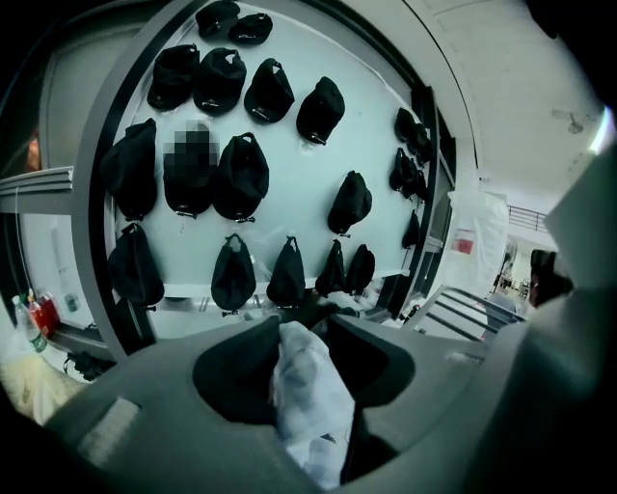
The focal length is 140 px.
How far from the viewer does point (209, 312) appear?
17.63 inches

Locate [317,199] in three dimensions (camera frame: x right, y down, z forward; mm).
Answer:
(52, -171, 540)

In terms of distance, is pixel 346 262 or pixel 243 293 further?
pixel 346 262

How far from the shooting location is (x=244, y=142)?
322mm

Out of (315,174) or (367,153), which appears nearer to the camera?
(315,174)

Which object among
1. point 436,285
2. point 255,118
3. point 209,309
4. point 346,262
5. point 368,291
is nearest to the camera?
point 255,118

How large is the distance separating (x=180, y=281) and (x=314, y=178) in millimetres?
586

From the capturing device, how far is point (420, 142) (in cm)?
70.5

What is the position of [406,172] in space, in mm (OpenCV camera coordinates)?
(581, -407, 678)

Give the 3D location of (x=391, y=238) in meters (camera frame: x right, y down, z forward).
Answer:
(0.568, -0.032, 0.857)

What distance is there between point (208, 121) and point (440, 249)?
2.248 meters

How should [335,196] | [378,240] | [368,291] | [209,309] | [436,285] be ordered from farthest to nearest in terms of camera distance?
[436,285]
[368,291]
[378,240]
[335,196]
[209,309]

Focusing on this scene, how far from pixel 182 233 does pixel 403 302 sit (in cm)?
144.9

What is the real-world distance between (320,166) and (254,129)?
10.46 inches

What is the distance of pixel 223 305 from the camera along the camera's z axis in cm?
41.1

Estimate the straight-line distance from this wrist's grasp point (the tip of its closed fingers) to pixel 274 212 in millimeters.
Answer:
415

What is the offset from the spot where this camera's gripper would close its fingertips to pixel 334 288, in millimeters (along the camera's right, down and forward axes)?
(125, 143, 512)

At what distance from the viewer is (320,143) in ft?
1.501

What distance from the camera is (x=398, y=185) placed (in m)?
0.716

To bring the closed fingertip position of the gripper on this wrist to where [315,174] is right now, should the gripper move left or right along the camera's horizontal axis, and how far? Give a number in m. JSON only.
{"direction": "right", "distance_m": 0.036}

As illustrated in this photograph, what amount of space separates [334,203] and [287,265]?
299mm

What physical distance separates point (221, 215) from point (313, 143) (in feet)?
1.346

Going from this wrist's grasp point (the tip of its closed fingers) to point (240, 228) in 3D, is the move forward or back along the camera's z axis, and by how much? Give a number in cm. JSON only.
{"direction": "forward", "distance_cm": 32.9}

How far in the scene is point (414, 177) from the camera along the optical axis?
2.228ft

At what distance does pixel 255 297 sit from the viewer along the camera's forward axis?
520mm

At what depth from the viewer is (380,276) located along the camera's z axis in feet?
2.867

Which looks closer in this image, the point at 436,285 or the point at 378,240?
the point at 378,240
